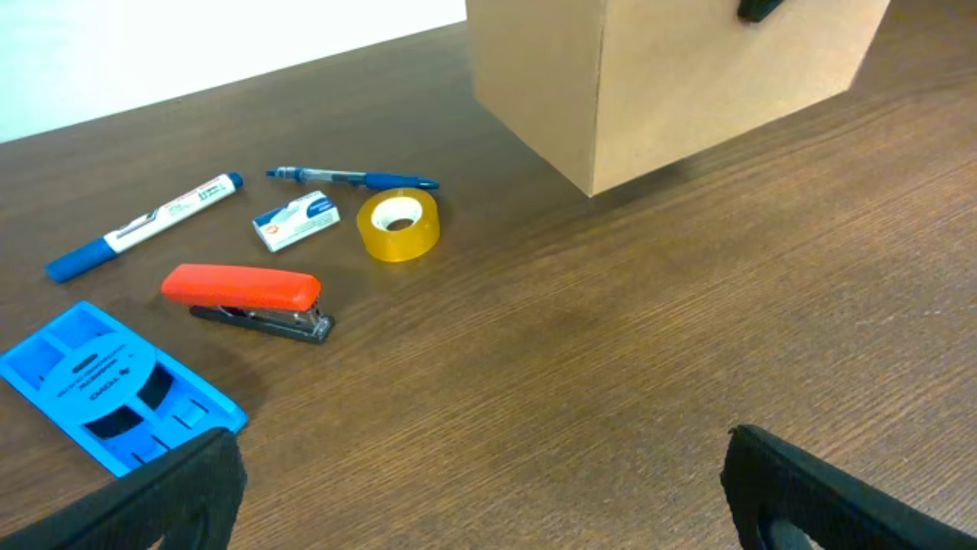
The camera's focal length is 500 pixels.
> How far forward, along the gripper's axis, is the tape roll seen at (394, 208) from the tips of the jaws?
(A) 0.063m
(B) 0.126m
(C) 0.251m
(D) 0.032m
C
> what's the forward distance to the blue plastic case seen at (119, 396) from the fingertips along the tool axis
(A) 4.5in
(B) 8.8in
A
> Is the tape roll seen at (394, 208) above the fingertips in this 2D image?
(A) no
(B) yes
B
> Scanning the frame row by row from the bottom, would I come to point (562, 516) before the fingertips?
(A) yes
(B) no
A
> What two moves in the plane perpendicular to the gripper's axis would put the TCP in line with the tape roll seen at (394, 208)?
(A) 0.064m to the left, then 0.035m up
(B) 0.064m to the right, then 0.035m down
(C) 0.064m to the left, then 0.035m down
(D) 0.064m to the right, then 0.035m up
C
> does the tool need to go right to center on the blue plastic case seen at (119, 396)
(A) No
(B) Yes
A
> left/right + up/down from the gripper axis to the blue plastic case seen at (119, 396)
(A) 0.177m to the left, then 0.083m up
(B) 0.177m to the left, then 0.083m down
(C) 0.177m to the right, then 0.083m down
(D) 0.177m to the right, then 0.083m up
B
